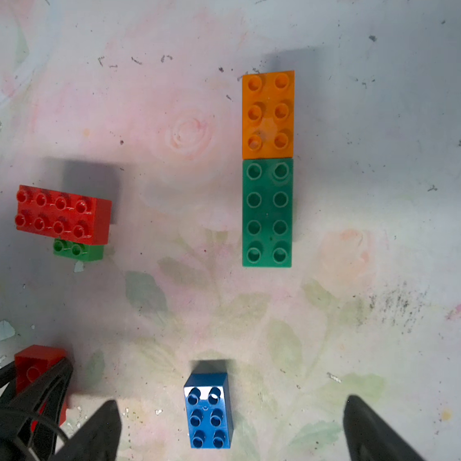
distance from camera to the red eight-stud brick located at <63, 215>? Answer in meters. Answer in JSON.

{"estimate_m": 0.200}

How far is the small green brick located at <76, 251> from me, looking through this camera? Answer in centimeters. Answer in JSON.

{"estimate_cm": 21.6}

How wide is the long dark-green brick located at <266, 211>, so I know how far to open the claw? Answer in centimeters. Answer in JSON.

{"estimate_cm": 3.1}

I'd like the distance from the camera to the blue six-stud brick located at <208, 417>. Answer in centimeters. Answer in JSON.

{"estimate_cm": 21.3}

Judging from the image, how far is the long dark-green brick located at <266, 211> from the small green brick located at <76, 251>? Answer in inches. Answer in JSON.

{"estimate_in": 5.9}

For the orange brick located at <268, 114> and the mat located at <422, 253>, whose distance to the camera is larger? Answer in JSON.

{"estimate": "mat"}

